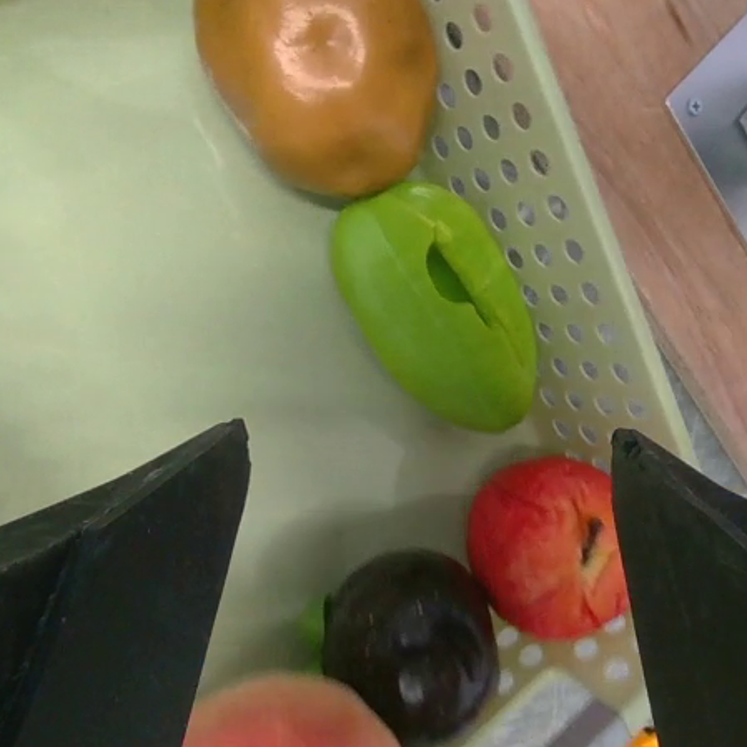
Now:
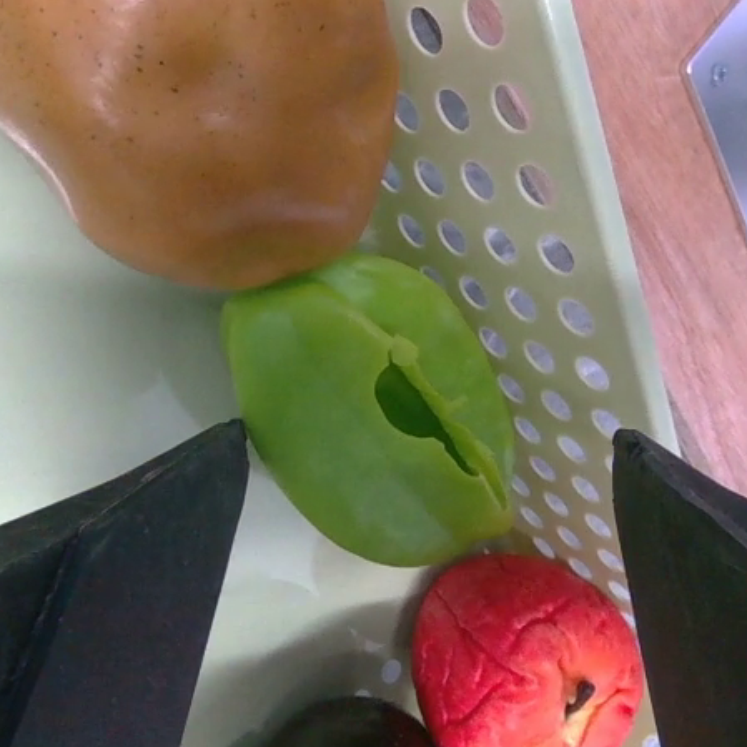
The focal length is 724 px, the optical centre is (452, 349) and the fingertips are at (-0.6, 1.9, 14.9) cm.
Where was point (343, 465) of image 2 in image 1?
[408, 325]
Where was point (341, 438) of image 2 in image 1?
[405, 304]
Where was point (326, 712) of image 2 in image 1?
[388, 557]
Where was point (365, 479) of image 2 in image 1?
[423, 338]
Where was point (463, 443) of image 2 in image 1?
[488, 309]
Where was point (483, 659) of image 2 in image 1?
[515, 503]
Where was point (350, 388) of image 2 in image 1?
[409, 261]
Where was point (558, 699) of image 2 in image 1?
[574, 533]
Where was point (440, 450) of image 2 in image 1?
[472, 312]
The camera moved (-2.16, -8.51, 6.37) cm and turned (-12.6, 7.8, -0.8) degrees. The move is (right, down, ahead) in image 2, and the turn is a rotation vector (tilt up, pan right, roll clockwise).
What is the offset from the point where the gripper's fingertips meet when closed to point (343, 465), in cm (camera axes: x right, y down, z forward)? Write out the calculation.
Same point in image 1: (408, 325)
Lens distortion: small
Corrected for the turn = (408, 325) rotated by (12.6, -7.8, 0.8) degrees = (306, 158)
Shift in y = 158 - 465 = -307 px
Pixels from centre = 158 - 349 = -191 px
Depth = (focal length · move down - pixels from centre · move ahead) / shift = (724 · (-8.51) - (-191) · 6.37) / (-307) = (-6161.24 - (-1216.67)) / (-307) = -4944.57 / (-307) = 16.1 cm
Right of the camera = (x - centre x) · depth / focal length = (343 - 452) · 16.1 / 724 = -2.4 cm
Down from the camera = (y - centre y) · depth / focal length = (465 - 349) · 16.1 / 724 = 2.6 cm
From the fingertips = (right, down, depth) - fingertips = (-2.4, 2.6, 16.1) - (-0.6, 1.9, 14.9) = (-1.8, 0.7, 1.2) cm
Between the fingers? maybe
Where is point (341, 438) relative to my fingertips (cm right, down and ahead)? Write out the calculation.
Same point in image 1: (405, 304)
Lens distortion: small
Corrected for the turn = (405, 304) rotated by (12.6, -7.8, 0.8) degrees = (302, 135)
Shift in y = 135 - 438 = -303 px
Pixels from centre = 135 - 349 = -214 px
Depth = (focal length · move down - pixels from centre · move ahead) / shift = (724 · (-8.51) - (-214) · 6.37) / (-303) = (-6161.24 - (-1363.18)) / (-303) = -4798.06 / (-303) = 15.8 cm
Right of the camera = (x - centre x) · depth / focal length = (341 - 452) · 15.8 / 724 = -2.4 cm
Down from the camera = (y - centre y) · depth / focal length = (438 - 349) · 15.8 / 724 = 1.9 cm
From the fingertips = (right, down, depth) - fingertips = (-2.4, 1.9, 15.8) - (-0.6, 1.9, 14.9) = (-1.8, 0.0, 0.9) cm
Between the fingers? yes
